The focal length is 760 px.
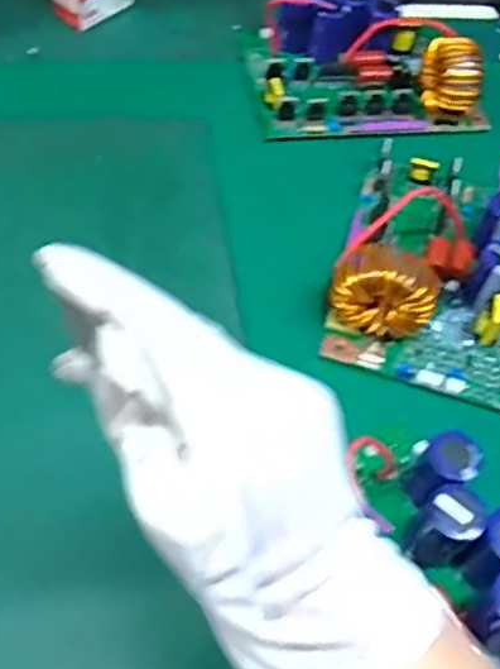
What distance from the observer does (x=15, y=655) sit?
42.3 cm

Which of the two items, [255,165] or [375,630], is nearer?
[375,630]

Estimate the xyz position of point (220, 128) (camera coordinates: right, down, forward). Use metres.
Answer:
(-0.024, -0.168, 0.610)

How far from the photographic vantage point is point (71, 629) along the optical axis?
0.43m

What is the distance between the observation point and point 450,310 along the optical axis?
1.738 ft

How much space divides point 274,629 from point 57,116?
0.45 m

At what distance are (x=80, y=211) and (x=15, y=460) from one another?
0.18 m

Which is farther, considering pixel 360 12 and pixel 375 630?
pixel 360 12

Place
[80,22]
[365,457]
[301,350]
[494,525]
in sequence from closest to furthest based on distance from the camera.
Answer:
[494,525], [365,457], [301,350], [80,22]

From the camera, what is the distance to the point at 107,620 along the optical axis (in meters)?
0.43

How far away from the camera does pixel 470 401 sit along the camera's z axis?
0.50m

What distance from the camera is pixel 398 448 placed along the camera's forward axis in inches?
18.72

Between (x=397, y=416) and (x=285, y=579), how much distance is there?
256 mm

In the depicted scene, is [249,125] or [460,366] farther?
[249,125]

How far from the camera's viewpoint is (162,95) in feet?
2.04

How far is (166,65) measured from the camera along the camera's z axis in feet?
2.12

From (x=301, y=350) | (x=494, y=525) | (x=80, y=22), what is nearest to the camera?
(x=494, y=525)

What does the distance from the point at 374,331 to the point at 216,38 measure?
33.2 cm

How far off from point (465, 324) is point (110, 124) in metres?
0.31

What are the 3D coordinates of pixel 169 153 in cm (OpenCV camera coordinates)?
(-6.3, -14.1, 58.5)

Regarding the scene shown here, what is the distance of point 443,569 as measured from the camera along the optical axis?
439 mm

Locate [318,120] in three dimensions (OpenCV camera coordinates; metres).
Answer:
(0.056, -0.174, 0.609)

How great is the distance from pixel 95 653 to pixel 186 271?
24.6 centimetres
